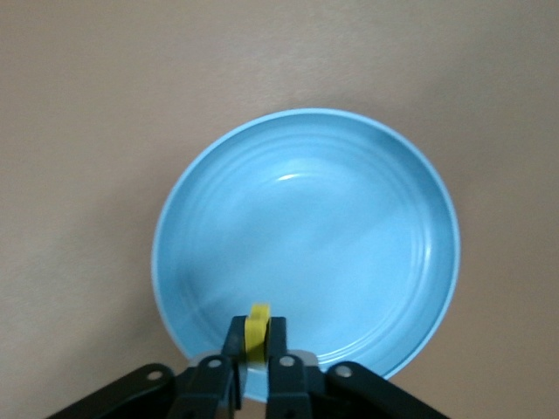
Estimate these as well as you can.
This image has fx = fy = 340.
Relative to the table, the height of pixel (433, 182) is 1.0 inches.
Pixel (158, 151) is 0.0 inches above the table.
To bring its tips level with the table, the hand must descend 3.0 inches.
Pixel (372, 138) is 0.7 inches above the table.
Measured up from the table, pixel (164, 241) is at 0.9 inches.
